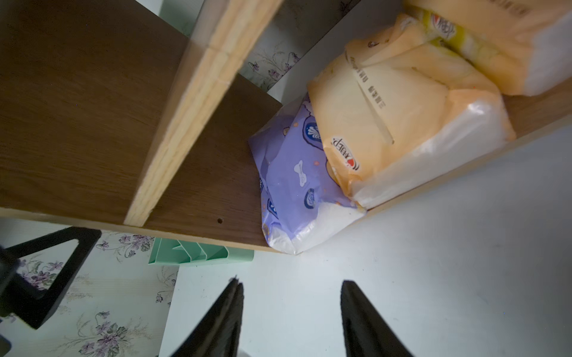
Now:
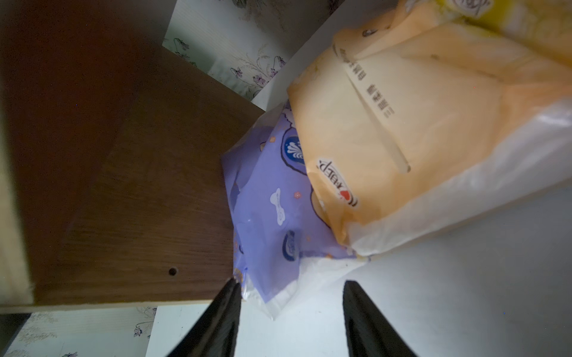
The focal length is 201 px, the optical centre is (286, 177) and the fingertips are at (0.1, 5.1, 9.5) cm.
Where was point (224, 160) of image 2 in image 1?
[251, 142]
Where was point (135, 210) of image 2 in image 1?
[192, 175]
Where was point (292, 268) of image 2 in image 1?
[312, 212]
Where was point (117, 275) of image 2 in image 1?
[186, 217]
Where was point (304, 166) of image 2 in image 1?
[321, 143]
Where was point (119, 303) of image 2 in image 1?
[188, 236]
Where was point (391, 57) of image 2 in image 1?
[385, 68]
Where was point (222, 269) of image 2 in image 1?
[253, 224]
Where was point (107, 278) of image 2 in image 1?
[180, 218]
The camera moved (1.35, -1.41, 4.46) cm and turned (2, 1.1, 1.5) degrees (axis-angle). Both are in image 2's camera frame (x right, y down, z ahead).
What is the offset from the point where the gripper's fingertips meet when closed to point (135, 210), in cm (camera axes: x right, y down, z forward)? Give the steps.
In image 1: (192, 175)
Lens distortion: small
Corrected for the turn = (192, 175) rotated by (-2, -1.1, -1.5) degrees = (187, 185)
Shift in x = 187 - 135 = 52 px
Pixels from centre = 187 - 286 = -99 px
Depth = (focal length × move right - pixels from centre × move ahead) / shift = (201 × 1.35 - (-99) × 4.46) / 52 = (271.35 - (-441.54)) / 52 = 712.89 / 52 = 13.7 cm
Right of the camera = (x - centre x) × depth / focal length = (135 - 286) × 13.7 / 201 = -10.3 cm
Down from the camera = (y - centre y) × depth / focal length = (210 - 177) × 13.7 / 201 = 2.2 cm
From the fingertips = (right, down, depth) - fingertips = (-10.3, 2.2, 13.7) - (0.1, 5.1, 9.5) = (-10.4, -2.9, 4.2) cm
Between the fingers? no
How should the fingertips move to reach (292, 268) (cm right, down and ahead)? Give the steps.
In image 1: (312, 212)
Lens distortion: small
Corrected for the turn = (312, 212) rotated by (-2, -1.1, -1.5) degrees = (309, 219)
Shift in y = 219 - 268 = -49 px
Pixels from centre = 219 - 177 = 42 px
Depth = (focal length × move down - pixels from centre × move ahead) / shift = (201 × (-1.41) - 42 × 4.46) / (-49) = (-283.41 - 187.32) / (-49) = -470.73 / (-49) = 9.6 cm
Right of the camera ≈ 0.3 cm
Down from the camera ≈ 4.1 cm
From the fingertips = (right, down, depth) - fingertips = (0.3, 4.1, 9.6) - (0.1, 5.1, 9.5) = (0.2, -1.0, 0.1) cm
Between the fingers? maybe
